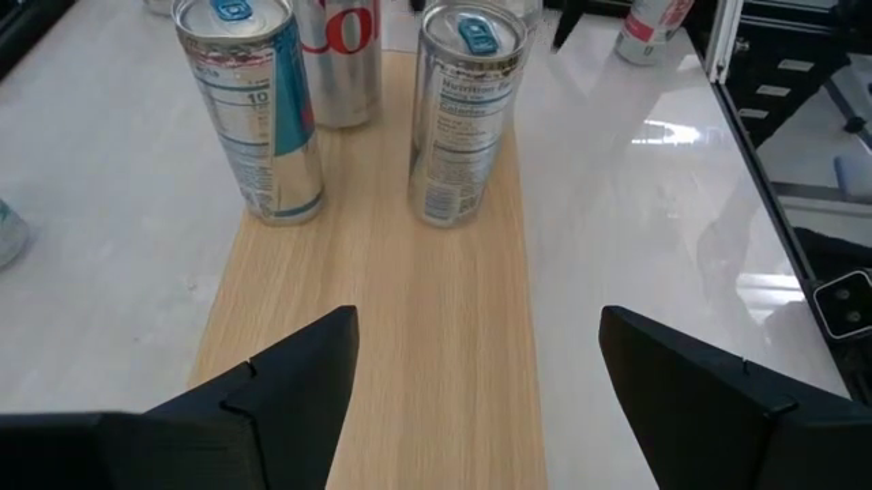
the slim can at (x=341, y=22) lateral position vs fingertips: Left by 7.5 centimetres.
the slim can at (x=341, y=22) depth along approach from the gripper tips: 22.3 centimetres.
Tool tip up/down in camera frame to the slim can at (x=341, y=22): Up.
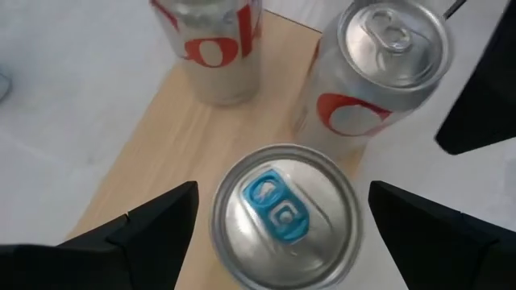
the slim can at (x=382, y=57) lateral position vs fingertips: Right by 4.9 centimetres.
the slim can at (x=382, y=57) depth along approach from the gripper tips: 3.7 centimetres.
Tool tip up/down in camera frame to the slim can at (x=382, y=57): Up.
